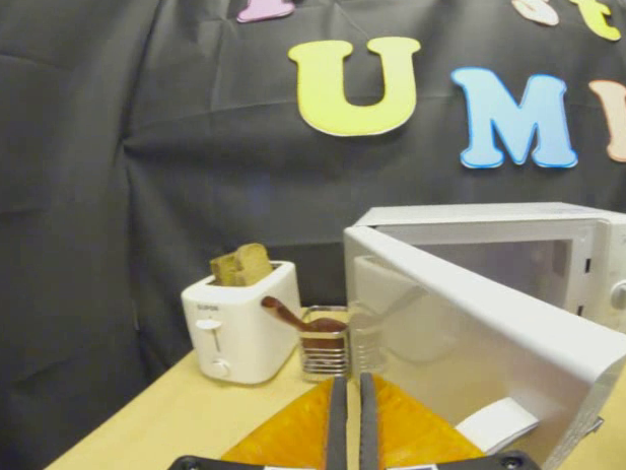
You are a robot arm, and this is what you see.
distance from point 609,196 to point 196,9, in meters?
Answer:
1.552
Guess how far point 323,356 is from the lens. Answer in meters.
Answer:
0.483
In terms of distance from the camera, by what margin does point 609,196 exceed point 254,280, in meters?
Answer:
0.147
For point 115,389 and point 271,293, how much farther from the camera is the first, in meters?
Answer:
0.149
Checking: how far is point 386,141 from my camera right now, in meters?
Answer:
0.782
What's the z-distance of point 196,9 from the camera, in meters?
Answer:
0.818
